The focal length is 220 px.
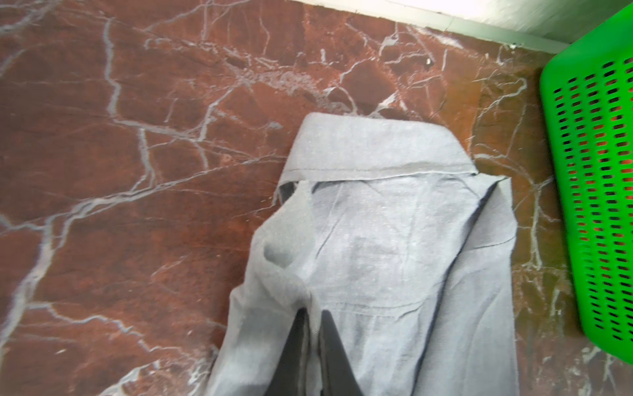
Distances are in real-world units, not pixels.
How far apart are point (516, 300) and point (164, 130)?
1.092ft

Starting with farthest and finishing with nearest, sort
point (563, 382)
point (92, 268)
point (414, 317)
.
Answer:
point (563, 382)
point (414, 317)
point (92, 268)

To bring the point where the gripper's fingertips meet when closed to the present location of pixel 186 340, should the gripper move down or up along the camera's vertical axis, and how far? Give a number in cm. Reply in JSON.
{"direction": "down", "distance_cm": 2.8}

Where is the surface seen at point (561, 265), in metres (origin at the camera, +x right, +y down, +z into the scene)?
(0.275, 0.072, 0.248)

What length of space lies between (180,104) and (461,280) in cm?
22.8

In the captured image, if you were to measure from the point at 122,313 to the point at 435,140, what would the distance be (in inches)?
9.00

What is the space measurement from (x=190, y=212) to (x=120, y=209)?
3.5cm

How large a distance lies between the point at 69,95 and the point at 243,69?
0.094 m

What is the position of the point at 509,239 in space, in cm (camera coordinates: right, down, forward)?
(15.7, 3.2, 17.9)

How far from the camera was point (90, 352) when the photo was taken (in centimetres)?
11.7

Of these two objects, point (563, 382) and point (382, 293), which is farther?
point (563, 382)

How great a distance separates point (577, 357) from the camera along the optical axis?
9.77 inches

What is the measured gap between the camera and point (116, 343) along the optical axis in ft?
0.395

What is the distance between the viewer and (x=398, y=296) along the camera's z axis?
0.508 ft

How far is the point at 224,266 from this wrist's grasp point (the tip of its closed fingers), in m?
0.073

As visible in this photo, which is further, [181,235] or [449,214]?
[449,214]

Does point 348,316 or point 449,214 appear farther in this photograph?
point 449,214

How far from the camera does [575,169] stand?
226 mm

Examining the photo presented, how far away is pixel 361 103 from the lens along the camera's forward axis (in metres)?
0.177

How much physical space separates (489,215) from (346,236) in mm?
124

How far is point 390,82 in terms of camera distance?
18.7 centimetres

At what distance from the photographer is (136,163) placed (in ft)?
0.419

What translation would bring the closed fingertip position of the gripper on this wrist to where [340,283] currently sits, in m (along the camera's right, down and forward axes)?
(0.018, 0.004, 0.056)

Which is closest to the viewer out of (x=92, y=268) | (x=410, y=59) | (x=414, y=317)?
(x=92, y=268)

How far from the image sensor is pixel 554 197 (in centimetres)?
25.0

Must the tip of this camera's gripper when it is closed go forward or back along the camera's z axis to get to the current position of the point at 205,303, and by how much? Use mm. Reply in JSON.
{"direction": "forward", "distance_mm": 41}

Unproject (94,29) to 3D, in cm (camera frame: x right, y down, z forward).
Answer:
(-12.4, -8.8, 12.5)
